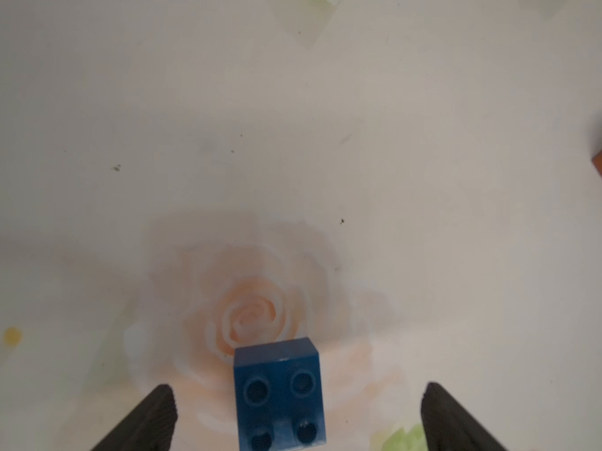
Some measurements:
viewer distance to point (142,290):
12.5 centimetres
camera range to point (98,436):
11.9 centimetres
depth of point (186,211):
13.1 centimetres
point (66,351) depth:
11.9 centimetres
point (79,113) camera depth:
12.6 centimetres
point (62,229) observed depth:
12.2 centimetres
